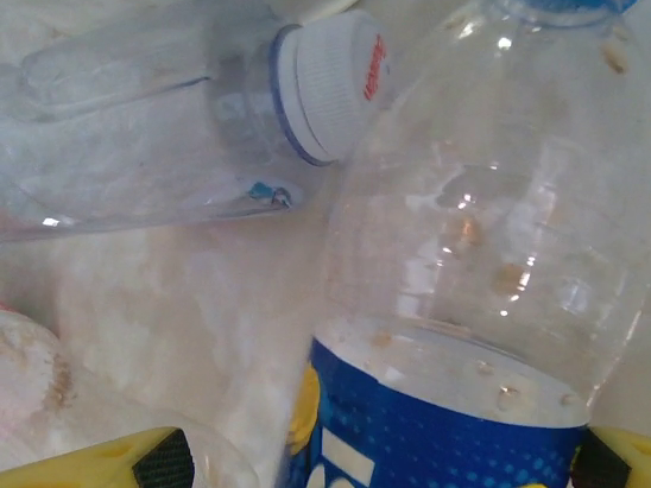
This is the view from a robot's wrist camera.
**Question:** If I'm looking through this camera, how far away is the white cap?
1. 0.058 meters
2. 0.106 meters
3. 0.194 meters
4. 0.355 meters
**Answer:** 2

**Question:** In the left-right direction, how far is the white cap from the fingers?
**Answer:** left 0.011 meters

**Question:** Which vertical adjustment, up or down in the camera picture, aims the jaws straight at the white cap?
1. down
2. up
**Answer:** 2

